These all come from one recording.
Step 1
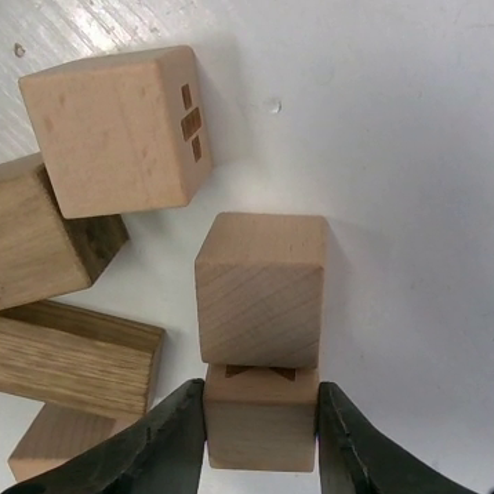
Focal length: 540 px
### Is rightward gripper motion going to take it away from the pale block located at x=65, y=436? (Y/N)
Y

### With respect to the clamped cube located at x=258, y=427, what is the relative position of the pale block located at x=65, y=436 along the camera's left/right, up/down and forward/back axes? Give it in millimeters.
left 63, down 8 and forward 26

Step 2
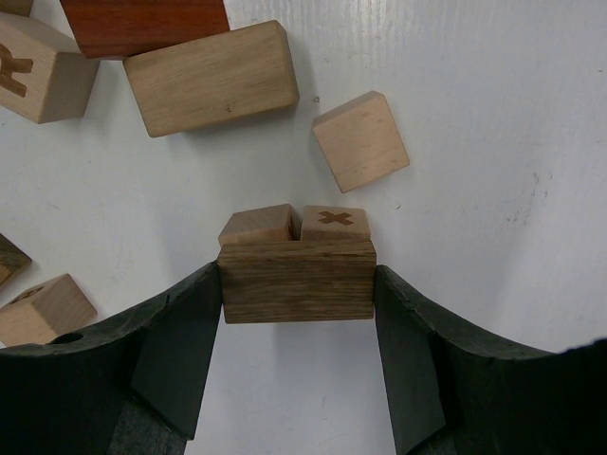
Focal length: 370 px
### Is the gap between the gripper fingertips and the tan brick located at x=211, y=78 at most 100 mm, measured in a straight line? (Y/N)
Y

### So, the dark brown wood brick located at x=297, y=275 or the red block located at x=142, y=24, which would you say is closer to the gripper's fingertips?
dark brown wood brick

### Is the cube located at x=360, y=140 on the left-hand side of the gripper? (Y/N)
N

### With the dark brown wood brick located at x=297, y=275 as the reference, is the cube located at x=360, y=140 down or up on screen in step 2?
up

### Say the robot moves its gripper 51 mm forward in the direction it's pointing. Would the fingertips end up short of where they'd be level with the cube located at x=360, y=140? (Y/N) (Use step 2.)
N

